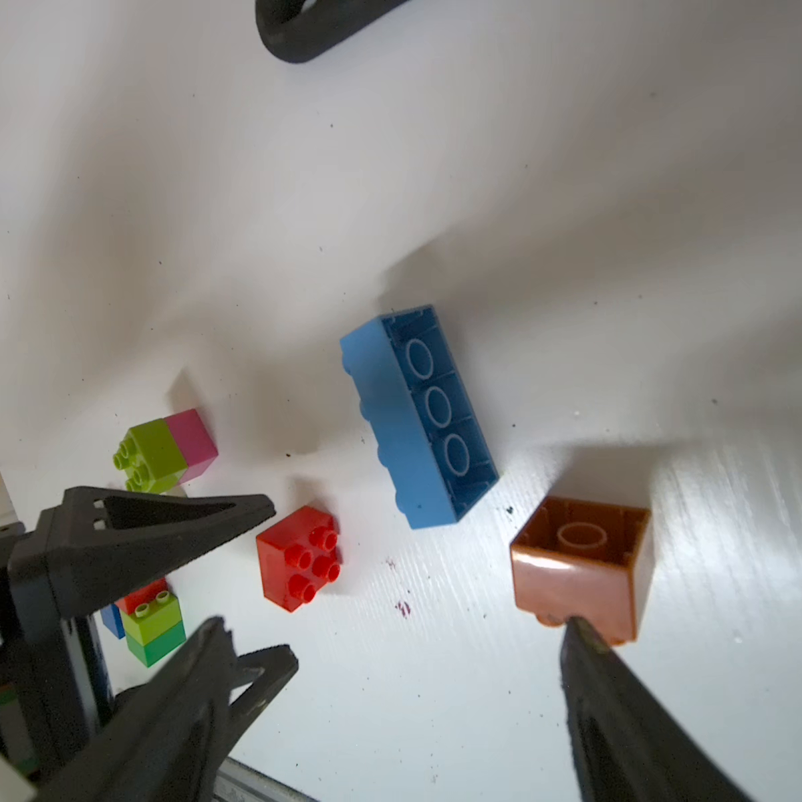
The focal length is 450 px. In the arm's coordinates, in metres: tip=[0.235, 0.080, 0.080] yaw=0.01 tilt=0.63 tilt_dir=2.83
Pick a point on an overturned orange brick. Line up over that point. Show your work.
Overturned orange brick: pixel (579, 562)
Where the gripper would land: (514, 503)
Offset right in the image ≈ 0.027 m
Offset up in the image ≈ 0.006 m (as if seen from straight overhead; perspective puts the point's pixel below the landing spot)
Image right, in the arm's axes = (cos(yaw), sin(yaw)) = (cos(0.01), sin(0.01)) = (1.000, 0.010)
Image up, in the arm's axes = (-sin(yaw), cos(yaw)) = (-0.010, 1.000)
Move = offset right * image right + offset up * image up = 0.027 * (1.000, 0.010) + 0.006 * (-0.010, 1.000) = (0.027, 0.006) m
Target = tip + move = (0.235, 0.080) + (0.027, 0.006) = (0.262, 0.086) m
Length of the move = sqrt(0.027^2 + 0.006^2) = 0.028 m
Already lined up (within 0.02 m)? 0.028 >= 0.02, so no
